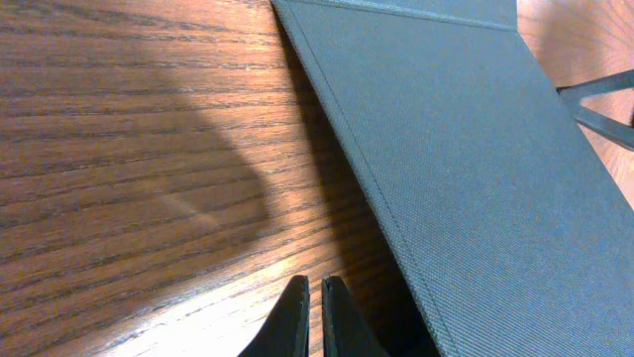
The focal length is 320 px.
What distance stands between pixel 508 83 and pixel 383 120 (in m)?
0.107

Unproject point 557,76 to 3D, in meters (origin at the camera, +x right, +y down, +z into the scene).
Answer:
(0.230, -0.098, 0.306)

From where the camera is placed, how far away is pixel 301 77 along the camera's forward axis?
0.123 meters

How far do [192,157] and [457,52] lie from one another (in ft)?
0.453

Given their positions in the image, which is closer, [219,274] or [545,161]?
[219,274]

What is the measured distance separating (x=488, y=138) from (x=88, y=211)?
0.492ft

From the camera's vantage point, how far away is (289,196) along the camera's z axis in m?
0.122

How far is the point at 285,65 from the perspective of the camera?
11.8cm

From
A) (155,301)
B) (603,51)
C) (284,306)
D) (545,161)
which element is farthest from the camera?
(603,51)

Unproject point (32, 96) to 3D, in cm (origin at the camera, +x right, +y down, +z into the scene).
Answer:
(-6.8, -1.9, 7.5)

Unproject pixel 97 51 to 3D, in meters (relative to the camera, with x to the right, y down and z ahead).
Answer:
(-0.058, -0.033, 0.083)

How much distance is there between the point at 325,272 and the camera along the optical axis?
134 mm

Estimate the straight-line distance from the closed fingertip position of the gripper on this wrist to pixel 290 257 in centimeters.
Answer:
3.0

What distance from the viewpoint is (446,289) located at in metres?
0.096

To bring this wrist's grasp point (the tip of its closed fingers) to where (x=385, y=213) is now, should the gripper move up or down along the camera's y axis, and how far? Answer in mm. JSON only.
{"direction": "up", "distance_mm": 23}

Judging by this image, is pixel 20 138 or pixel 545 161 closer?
pixel 20 138

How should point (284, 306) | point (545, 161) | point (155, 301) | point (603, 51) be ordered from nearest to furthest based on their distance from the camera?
point (284, 306) < point (155, 301) < point (545, 161) < point (603, 51)

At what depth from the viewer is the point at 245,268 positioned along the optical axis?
11.2 cm

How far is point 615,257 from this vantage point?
15.1 cm

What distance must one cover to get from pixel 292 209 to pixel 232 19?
0.069m

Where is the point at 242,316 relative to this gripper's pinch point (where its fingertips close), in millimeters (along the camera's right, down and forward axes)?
(-26, 14, 16)

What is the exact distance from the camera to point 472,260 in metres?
0.106

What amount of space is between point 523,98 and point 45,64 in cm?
20.7

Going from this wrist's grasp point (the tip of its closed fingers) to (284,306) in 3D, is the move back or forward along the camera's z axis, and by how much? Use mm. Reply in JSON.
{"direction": "back", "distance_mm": 23}

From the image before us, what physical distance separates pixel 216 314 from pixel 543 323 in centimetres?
11.0

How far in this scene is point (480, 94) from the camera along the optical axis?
0.509ft

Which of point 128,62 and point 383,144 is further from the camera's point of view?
point 383,144
